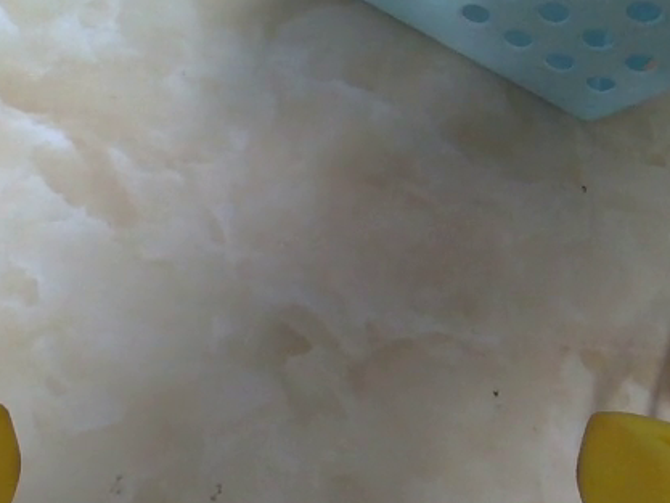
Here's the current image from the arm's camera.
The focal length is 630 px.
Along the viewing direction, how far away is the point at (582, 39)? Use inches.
Roughly 6.8 inches

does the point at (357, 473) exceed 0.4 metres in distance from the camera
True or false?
False

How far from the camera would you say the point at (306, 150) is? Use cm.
Roughly 17.7 centimetres

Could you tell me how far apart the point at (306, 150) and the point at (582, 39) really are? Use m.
Roughly 0.081 metres

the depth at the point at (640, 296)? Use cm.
Roughly 20.8 centimetres

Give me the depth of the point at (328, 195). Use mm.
Roughly 177 millimetres

